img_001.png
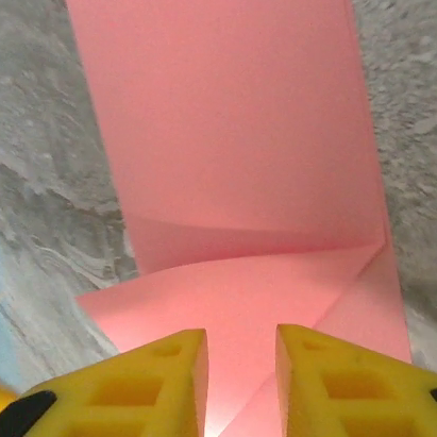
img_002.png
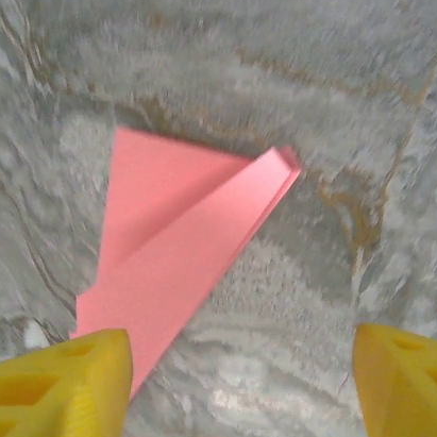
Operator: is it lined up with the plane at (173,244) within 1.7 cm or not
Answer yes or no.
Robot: no
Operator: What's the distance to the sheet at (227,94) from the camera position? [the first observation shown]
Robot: Approximately 11.3 cm.
